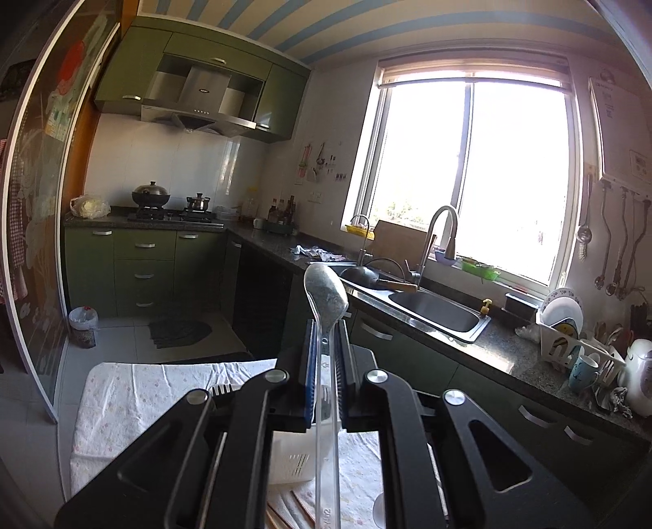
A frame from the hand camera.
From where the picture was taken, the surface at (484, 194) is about 1.12 m away.
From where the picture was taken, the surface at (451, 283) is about 1.15 m away.
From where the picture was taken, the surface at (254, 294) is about 1.45 m away.
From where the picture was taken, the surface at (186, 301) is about 1.71 m away.
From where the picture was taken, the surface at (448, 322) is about 1.00 m away.
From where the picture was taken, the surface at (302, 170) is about 1.98 m away.
